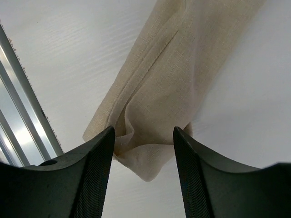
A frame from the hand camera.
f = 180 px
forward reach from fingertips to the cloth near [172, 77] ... 43 millimetres
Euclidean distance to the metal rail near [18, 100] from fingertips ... 158 millimetres
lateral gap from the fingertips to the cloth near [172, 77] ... right by 27 millimetres
